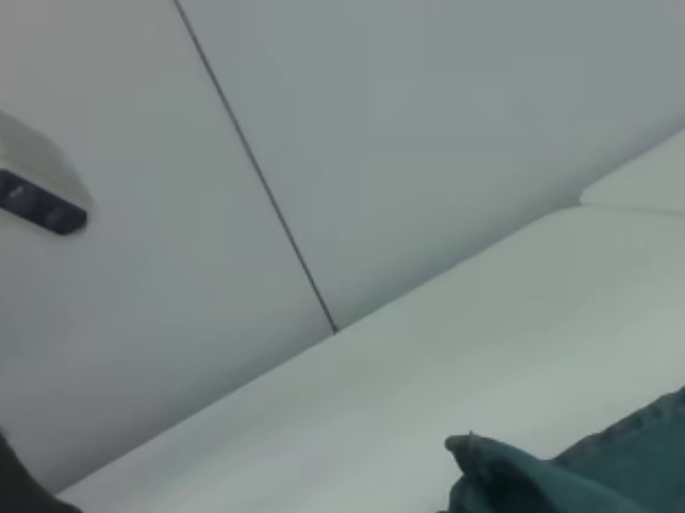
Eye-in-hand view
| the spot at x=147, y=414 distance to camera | 92.2 centimetres. |
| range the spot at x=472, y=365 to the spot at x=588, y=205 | 22.9 centimetres. |
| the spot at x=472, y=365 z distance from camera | 77.5 centimetres. |
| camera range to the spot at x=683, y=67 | 101.6 centimetres. |
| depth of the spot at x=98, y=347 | 90.3 centimetres. |
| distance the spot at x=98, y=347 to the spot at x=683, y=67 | 48.1 centimetres. |
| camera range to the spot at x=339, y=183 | 93.9 centimetres. |
